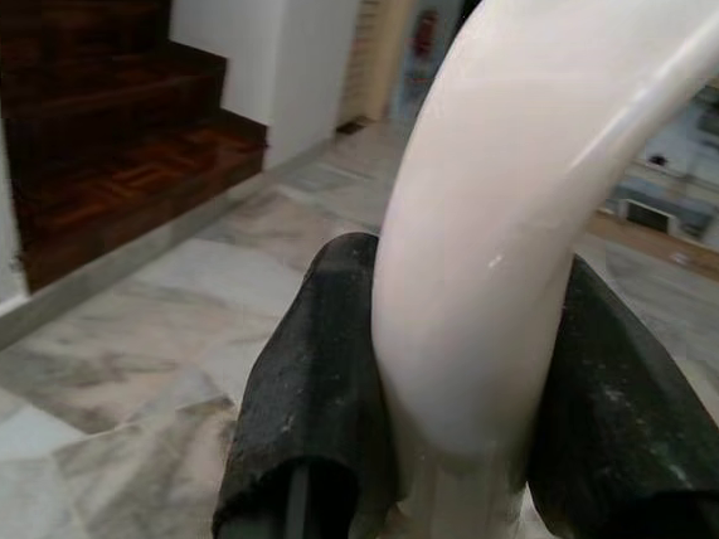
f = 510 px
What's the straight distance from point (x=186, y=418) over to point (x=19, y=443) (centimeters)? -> 25.8
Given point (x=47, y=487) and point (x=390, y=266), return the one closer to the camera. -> point (x=390, y=266)
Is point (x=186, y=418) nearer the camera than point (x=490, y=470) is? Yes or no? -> no
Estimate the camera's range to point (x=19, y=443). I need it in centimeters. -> 84.3
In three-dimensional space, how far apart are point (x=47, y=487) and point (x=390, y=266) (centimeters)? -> 95.6
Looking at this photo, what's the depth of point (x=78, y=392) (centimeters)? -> 93.4
